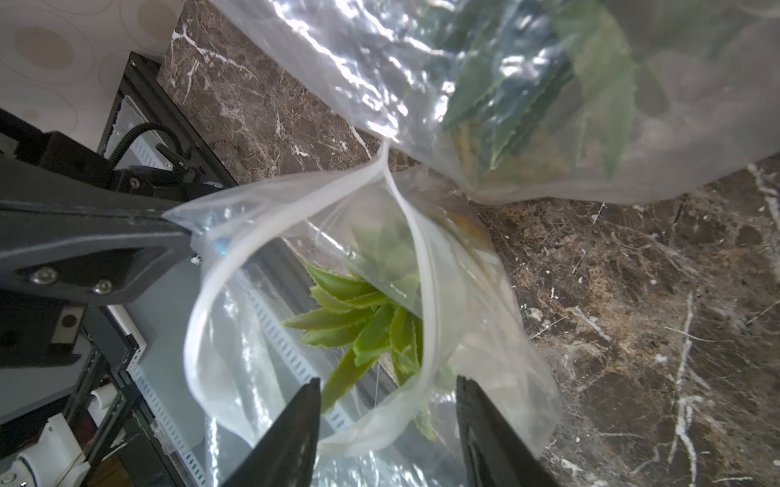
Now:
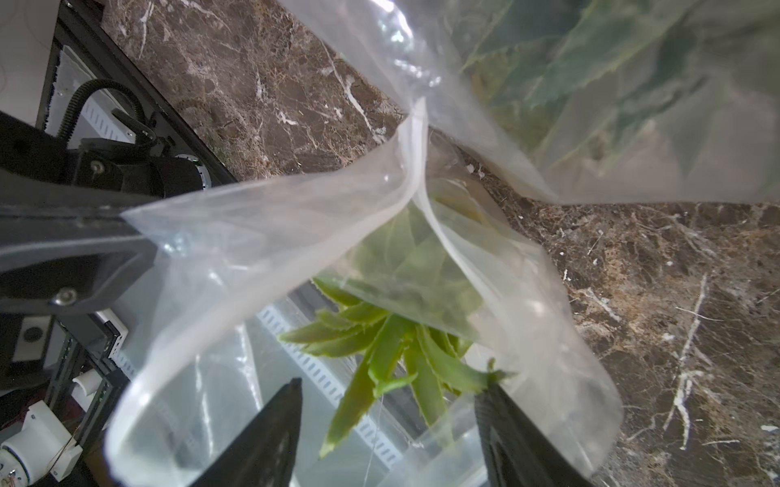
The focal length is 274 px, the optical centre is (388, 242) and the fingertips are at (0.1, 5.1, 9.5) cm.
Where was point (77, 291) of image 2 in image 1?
[112, 283]
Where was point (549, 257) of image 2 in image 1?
[535, 275]
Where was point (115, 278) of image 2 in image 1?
[146, 271]
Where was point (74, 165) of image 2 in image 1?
[117, 180]
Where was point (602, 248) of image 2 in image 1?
[586, 267]
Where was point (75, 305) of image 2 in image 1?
[109, 295]
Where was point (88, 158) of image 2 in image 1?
[128, 175]
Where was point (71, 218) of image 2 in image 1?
[125, 217]
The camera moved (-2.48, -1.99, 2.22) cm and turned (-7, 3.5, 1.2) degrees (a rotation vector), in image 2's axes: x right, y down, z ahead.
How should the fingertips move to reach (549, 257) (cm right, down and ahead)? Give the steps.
Same point in image 1: (535, 275)
Lens distortion: small
Corrected for the turn = (535, 275) rotated by (7, -3.5, -1.2) degrees = (514, 238)
Disparity in x = 514 - 549 = -35 px
Pixels from centre = 514 - 388 = 126 px
Depth = (focal length × move right - pixels from centre × move ahead) / disparity = (274 × (-2.48) - 126 × 2.22) / (-35) = (-679.52 - 279.72) / (-35) = -959.24 / (-35) = 27.4 cm
Right of the camera = (x - centre x) × depth / focal length = (549 - 388) × 27.4 / 274 = 16.1 cm
Down from the camera = (y - centre y) × depth / focal length = (257 - 242) × 27.4 / 274 = 1.5 cm
From the fingertips = (right, down, depth) - fingertips = (16.1, 1.5, 27.4) - (0.1, 5.1, 9.5) = (16.0, -3.6, 17.9) cm
Between the fingers? no
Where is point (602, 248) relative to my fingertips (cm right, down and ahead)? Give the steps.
Same point in image 1: (586, 267)
Lens distortion: small
Corrected for the turn = (586, 267) rotated by (7, -3.5, -1.2) degrees = (561, 229)
Disparity in x = 561 - 602 = -41 px
Pixels from centre = 561 - 388 = 173 px
Depth = (focal length × move right - pixels from centre × move ahead) / disparity = (274 × (-2.48) - 173 × 2.22) / (-41) = (-679.52 - 384.06) / (-41) = -1063.58 / (-41) = 25.9 cm
Right of the camera = (x - centre x) × depth / focal length = (602 - 388) × 25.9 / 274 = 20.2 cm
Down from the camera = (y - centre y) × depth / focal length = (248 - 242) × 25.9 / 274 = 0.6 cm
From the fingertips = (right, down, depth) - fingertips = (20.2, 0.6, 25.9) - (0.1, 5.1, 9.5) = (20.1, -4.5, 16.4) cm
Between the fingers? no
